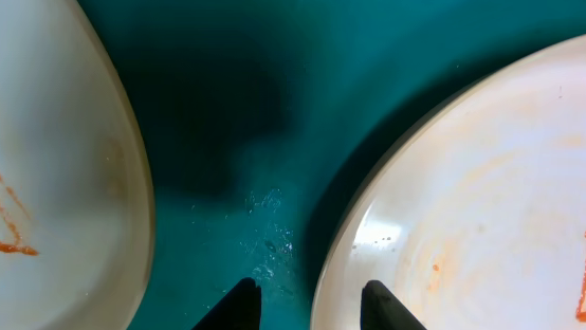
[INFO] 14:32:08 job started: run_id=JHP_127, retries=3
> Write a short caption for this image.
A gripper reaches toward one of two stained white dishes on a teal surface.
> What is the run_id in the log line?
JHP_127
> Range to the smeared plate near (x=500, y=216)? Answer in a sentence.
The smeared plate near (x=500, y=216) sits about 5 inches away.
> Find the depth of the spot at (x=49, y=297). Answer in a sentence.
It's roughly 5 inches from the lens.
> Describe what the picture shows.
Seen from a gripper's camera, two white dishes with reddish-orange stains sit on a dark teal surface, with the gripper's dark tips at the bottom edge by the right-hand dish.
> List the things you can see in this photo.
Two white dishes with orange-red smears, a dark teal surface with some wet-looking marks, and two dark gripper tips.
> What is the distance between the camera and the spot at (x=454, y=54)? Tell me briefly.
Looks like 4 inches.
